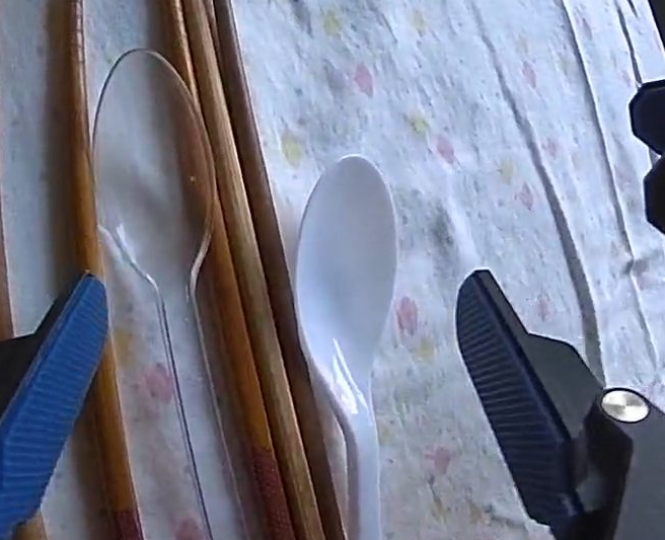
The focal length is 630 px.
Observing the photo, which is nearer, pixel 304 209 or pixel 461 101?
pixel 304 209

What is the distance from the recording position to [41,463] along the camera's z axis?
81mm

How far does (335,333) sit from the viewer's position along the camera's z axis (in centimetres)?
16.6

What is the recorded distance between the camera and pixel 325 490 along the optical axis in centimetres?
16.4

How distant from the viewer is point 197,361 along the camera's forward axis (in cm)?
14.7

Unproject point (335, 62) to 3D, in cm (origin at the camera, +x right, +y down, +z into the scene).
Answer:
(0.1, -5.9, 17.3)

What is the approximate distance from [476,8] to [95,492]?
7.91 inches

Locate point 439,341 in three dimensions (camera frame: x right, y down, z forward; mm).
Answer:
(33, 23, 193)

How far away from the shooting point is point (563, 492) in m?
0.07

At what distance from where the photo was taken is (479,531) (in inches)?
7.96

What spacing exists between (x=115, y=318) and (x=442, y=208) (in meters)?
0.11

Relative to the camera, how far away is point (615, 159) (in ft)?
0.86

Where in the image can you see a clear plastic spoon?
(150,153)

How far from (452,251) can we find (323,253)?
0.05 m

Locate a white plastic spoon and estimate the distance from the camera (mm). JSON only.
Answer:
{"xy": [348, 244], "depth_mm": 165}

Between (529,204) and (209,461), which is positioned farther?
(529,204)

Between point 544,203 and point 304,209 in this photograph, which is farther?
point 544,203

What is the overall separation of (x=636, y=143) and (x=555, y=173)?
0.08 metres

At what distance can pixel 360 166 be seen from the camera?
161 millimetres
